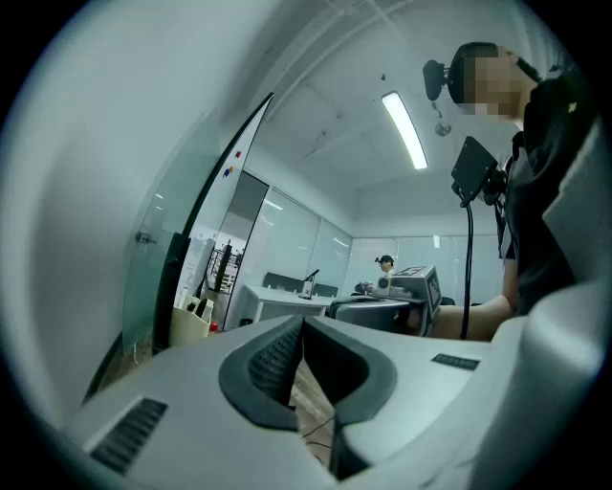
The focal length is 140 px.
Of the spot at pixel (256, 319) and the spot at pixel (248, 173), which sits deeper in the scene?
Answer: Ranking the spot at pixel (256, 319) and the spot at pixel (248, 173) by depth, the farther comes out as the spot at pixel (248, 173).
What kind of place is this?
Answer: It looks like an indoor office or lab room with white walls and glass panels.
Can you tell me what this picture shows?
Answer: It is a fisheye view of a pale office-like room, with dark gripper jaws in the foreground and a person in dark clothing wearing head-mounted gear on the right.
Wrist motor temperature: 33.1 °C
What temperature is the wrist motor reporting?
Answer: 33.1 °C
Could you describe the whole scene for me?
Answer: A round, wide-angle view looks past a light grey gripper with dark jaws into a bright room with a whiteboard, a white desk and glass panels. A person in dark clothes with a device strapped to their head is on the right, their face blurred out. Another person wearing dark headgear can be seen further back.
